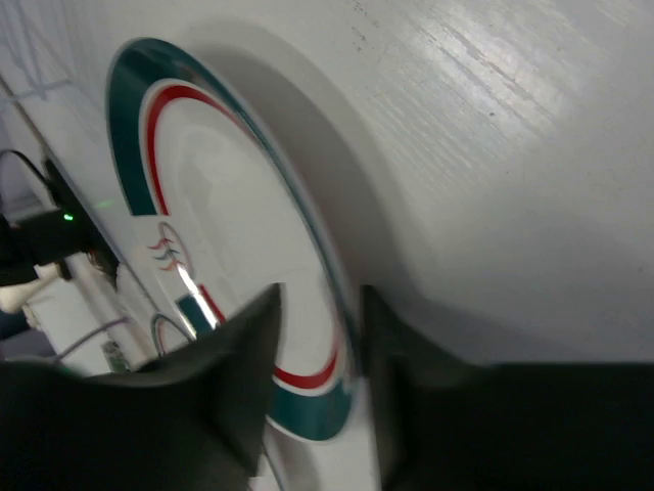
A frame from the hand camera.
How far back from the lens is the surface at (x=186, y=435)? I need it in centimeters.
Looks like 5.8 centimeters.
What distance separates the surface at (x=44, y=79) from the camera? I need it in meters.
The surface at (x=44, y=79) sits about 0.383 meters away.
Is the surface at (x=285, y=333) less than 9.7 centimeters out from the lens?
no
